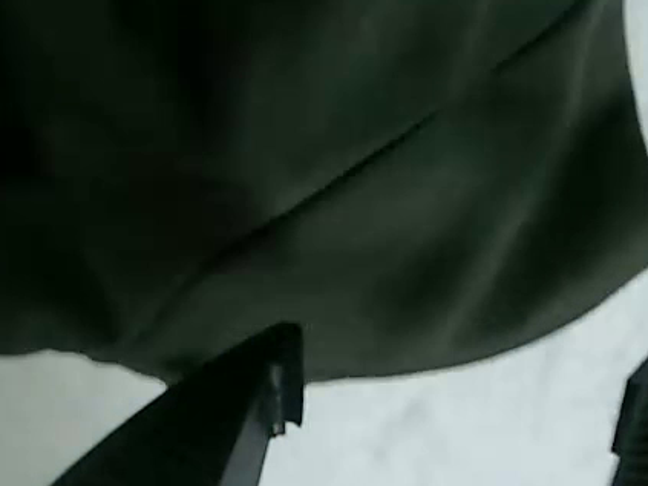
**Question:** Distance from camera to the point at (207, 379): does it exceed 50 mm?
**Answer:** Yes.

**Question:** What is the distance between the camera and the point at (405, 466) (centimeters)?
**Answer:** It's about 18.9 cm away.

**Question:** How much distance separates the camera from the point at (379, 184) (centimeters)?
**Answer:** I'd say 15.4 cm.

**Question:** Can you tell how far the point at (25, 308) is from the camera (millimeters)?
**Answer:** Its depth is about 165 mm.

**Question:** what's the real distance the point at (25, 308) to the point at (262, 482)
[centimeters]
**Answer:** Close to 7.9 cm.

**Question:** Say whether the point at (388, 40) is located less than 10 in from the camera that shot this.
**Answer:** Yes.

